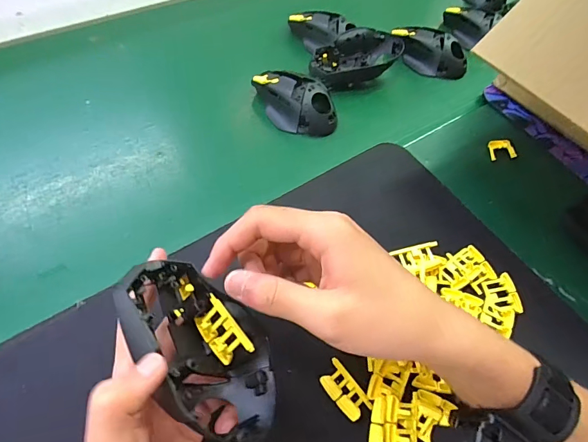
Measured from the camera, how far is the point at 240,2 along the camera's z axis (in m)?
0.57

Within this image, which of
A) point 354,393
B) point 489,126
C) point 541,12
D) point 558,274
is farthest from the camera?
point 489,126

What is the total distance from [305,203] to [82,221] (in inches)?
8.35

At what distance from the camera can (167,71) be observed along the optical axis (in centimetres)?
54.7

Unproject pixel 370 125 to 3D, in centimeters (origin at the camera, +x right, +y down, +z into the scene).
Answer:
(9.5, -11.8, 48.0)

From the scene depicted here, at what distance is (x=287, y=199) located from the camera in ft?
1.26

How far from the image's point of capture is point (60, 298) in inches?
12.59

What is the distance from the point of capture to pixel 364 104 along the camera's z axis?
0.49 meters

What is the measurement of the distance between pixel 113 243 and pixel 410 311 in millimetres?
266

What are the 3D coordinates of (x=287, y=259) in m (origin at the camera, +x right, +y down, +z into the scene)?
(-0.005, 0.027, 0.277)

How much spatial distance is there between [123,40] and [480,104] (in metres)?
0.47

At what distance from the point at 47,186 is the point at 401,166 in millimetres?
363

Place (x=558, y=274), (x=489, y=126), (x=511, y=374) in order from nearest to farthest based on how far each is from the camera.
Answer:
(x=511, y=374) < (x=558, y=274) < (x=489, y=126)

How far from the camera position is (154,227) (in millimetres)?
362

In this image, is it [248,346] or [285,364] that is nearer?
[248,346]

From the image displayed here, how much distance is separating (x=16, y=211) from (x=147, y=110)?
0.813 feet

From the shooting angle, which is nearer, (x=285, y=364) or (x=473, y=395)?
(x=473, y=395)

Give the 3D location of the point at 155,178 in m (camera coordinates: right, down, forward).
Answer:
(-0.142, -0.043, 0.397)

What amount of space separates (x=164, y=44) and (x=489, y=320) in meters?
0.52

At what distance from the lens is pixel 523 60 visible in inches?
12.75

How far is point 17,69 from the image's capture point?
19.43 inches

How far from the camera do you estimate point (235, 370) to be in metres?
0.25

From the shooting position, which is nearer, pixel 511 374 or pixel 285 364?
pixel 511 374
